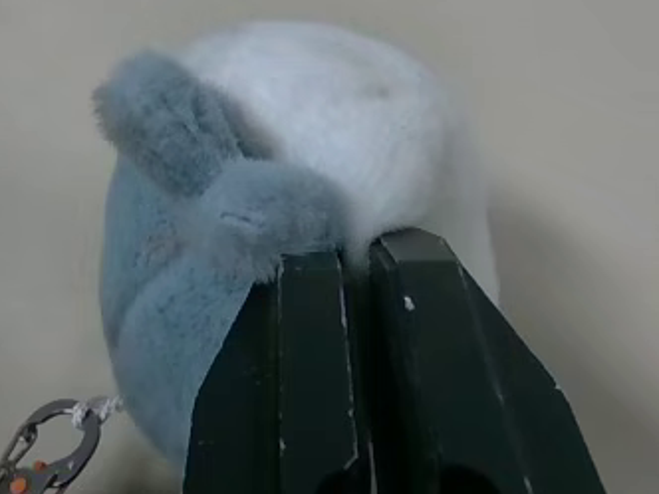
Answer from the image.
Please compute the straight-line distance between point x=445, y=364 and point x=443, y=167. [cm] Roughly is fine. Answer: 4 cm
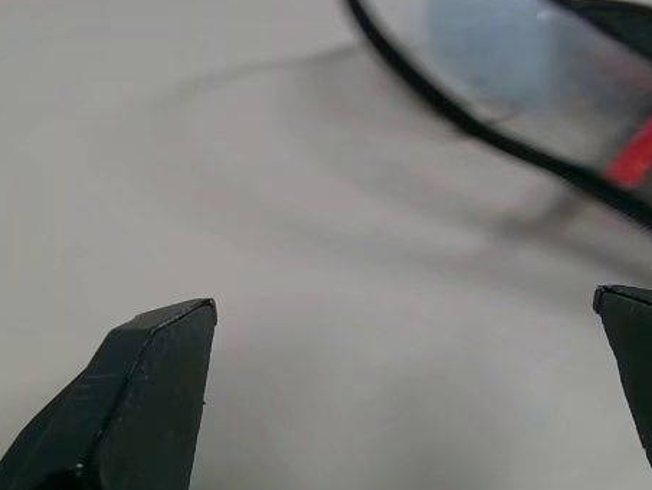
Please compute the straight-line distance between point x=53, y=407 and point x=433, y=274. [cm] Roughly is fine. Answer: 15 cm
